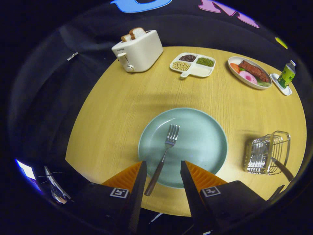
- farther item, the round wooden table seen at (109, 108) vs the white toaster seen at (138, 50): the round wooden table
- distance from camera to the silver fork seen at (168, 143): 0.25 meters
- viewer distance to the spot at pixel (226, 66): 0.32 meters
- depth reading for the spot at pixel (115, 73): 0.49 meters
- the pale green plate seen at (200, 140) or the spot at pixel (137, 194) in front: the spot at pixel (137, 194)
